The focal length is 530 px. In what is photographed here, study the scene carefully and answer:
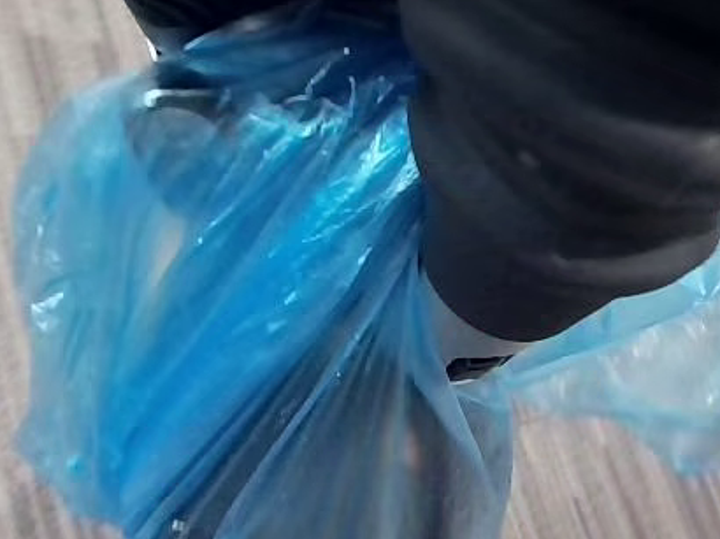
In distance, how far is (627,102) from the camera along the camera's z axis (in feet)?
0.160

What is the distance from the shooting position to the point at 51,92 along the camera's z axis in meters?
0.651

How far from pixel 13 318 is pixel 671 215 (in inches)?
24.70

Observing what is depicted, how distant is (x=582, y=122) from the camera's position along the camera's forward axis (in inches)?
2.02

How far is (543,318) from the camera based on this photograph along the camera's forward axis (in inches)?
2.99

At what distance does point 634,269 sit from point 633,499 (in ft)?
3.371

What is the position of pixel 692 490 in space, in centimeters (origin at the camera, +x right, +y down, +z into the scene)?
(66.6, 44.6, 97.6)

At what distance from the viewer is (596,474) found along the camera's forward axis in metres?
0.865

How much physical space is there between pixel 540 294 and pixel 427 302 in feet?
0.059

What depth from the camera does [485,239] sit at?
7.0 cm

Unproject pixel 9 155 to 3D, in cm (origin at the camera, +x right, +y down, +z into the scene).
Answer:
(-35.5, -11.7, 61.2)

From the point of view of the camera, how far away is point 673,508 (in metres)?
0.933

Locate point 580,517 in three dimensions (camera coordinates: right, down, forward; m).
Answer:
(0.358, 0.404, 0.818)

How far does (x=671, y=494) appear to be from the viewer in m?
0.944

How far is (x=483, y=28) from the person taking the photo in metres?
0.054

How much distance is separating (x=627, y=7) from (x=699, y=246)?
0.035m

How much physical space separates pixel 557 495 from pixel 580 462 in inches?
3.24
